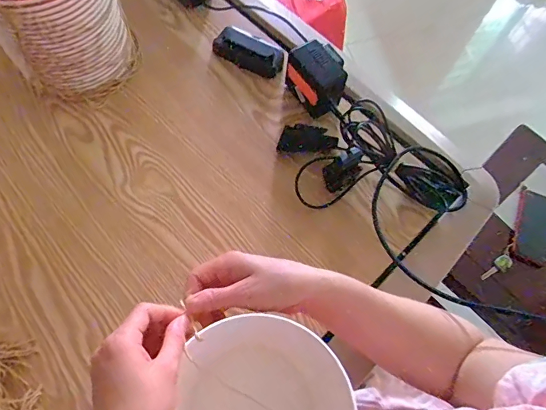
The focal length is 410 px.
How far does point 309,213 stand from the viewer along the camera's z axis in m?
0.545

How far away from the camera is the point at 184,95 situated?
0.612 m

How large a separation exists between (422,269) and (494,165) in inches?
21.64

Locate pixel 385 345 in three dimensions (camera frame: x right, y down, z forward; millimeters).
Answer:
(112, 139, 417)

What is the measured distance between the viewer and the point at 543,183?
3.121 feet

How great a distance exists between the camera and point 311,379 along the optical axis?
0.463 m

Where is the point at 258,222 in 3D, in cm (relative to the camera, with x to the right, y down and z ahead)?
(-1.9, 2.3, 53.8)

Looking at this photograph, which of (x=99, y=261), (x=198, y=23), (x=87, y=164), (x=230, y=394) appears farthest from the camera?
(x=198, y=23)

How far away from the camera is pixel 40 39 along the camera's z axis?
486 mm

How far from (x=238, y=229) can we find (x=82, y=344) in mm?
224

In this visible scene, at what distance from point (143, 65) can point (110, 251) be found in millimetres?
293

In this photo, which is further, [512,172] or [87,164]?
[512,172]

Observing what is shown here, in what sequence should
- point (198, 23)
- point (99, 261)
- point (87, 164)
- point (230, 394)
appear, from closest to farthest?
point (230, 394), point (99, 261), point (87, 164), point (198, 23)

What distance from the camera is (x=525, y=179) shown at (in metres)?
0.952

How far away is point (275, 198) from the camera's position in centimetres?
55.0

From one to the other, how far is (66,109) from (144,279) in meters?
0.278

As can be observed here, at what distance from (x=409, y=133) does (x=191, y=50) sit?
356 mm

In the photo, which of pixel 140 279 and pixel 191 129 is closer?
pixel 140 279

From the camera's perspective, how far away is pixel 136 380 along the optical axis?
29.9 centimetres

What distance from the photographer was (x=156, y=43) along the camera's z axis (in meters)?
0.645

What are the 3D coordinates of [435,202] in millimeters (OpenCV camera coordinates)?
(214, -3, 553)

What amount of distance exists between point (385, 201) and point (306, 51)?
8.90 inches
